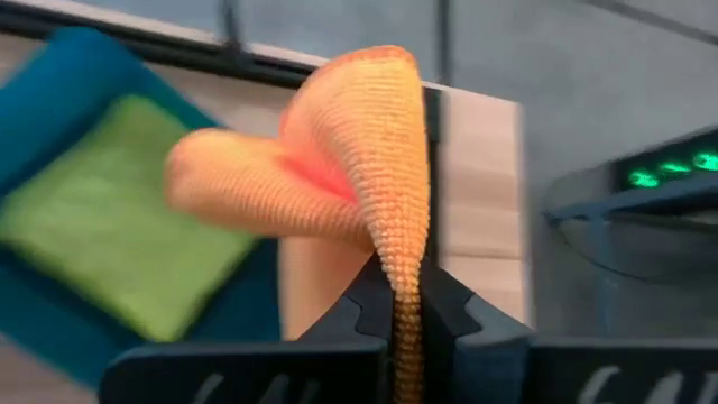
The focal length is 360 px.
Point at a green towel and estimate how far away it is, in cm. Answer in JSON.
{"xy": [91, 225], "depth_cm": 28.1}
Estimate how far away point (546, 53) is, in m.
1.668
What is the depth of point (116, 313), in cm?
28.3
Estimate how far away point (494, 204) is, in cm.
41.3
